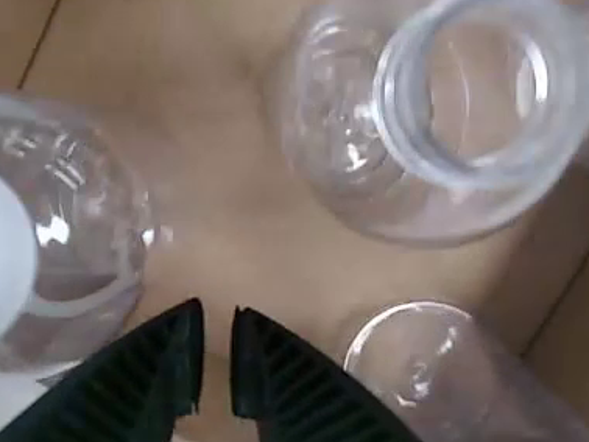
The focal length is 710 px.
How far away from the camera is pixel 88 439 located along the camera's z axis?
95 millimetres

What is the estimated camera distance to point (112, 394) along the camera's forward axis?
0.11 m

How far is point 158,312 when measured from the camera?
196 mm

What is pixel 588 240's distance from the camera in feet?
0.66

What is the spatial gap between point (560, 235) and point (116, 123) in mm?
125

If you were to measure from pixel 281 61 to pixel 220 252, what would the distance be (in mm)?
55

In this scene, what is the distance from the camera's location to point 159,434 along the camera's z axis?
4.47 inches

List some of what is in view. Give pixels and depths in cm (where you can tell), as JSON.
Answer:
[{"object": "box floor", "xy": [189, 52], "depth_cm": 19.2}, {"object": "capped bottle", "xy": [58, 221]}, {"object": "open-necked bottle", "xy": [462, 81], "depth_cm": 19.7}]

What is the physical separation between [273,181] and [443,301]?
5.8cm

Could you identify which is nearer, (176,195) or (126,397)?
(126,397)

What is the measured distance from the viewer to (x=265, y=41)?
192 millimetres

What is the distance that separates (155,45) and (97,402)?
116 mm

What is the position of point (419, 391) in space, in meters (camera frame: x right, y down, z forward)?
(0.035, 0.048, 0.200)

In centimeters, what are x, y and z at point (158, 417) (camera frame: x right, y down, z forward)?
(-2.2, 3.2, 11.1)

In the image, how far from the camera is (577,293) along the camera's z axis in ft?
0.64

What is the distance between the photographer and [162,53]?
0.19 m
